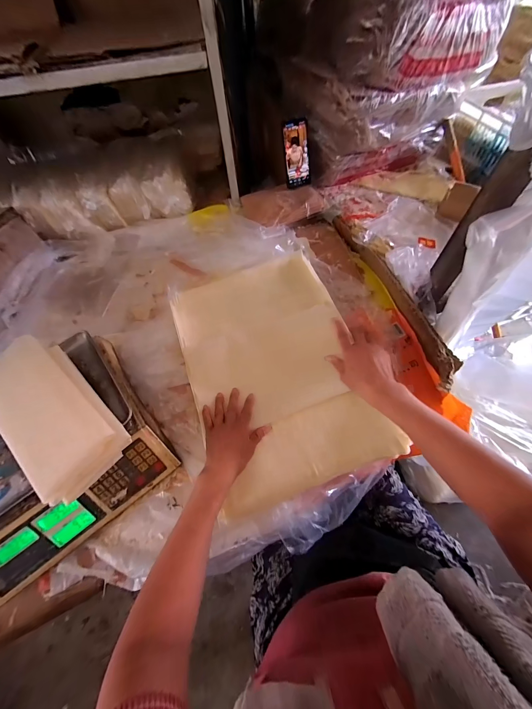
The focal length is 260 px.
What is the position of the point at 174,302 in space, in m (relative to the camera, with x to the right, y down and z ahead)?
(-0.214, -0.123, 0.612)

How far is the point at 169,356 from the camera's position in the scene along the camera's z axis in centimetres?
59.6

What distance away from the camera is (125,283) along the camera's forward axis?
0.721 meters

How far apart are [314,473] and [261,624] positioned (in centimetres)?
26.2

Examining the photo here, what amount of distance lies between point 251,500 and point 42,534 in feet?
1.084

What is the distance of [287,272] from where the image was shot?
62.5cm

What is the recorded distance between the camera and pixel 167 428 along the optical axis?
1.727ft

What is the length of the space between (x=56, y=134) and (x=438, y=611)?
1614 millimetres

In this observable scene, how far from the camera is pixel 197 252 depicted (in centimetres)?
71.9

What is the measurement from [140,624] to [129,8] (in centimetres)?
126.0

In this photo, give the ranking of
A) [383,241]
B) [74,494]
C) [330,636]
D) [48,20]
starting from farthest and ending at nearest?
[48,20] > [383,241] > [74,494] > [330,636]

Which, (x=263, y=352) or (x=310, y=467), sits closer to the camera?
(x=310, y=467)

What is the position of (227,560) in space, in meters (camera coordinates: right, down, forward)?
(-0.062, 0.337, 0.427)

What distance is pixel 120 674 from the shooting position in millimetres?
250

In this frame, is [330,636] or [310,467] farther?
[310,467]

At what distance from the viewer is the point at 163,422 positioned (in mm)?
535

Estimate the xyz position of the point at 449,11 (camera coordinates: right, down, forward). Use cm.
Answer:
(39.8, -74.2, 56.6)

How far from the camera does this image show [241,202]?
81.8cm

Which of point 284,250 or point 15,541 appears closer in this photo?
point 15,541

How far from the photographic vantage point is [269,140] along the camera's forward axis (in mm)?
843

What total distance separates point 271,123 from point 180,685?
116.5cm

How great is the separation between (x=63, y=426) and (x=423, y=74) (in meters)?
1.060

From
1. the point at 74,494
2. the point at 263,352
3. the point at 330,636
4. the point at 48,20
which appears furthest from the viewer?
the point at 48,20
